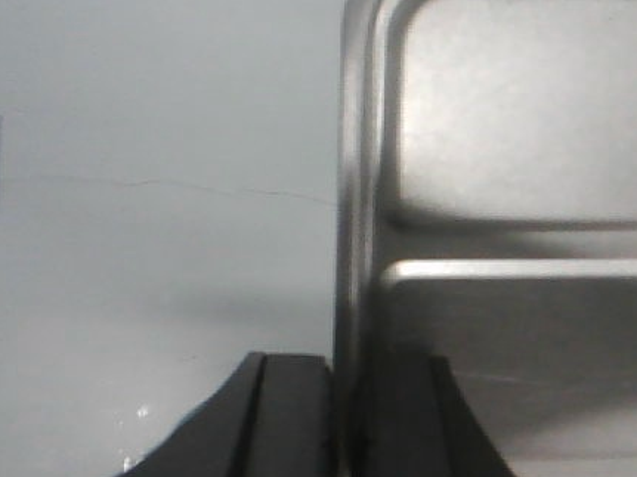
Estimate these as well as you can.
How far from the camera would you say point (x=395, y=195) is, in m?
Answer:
approximately 0.137 m
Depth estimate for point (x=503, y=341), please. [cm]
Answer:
approximately 13.5 cm
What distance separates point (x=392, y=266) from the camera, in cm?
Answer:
approximately 14.0 cm
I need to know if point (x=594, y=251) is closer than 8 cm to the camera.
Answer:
no
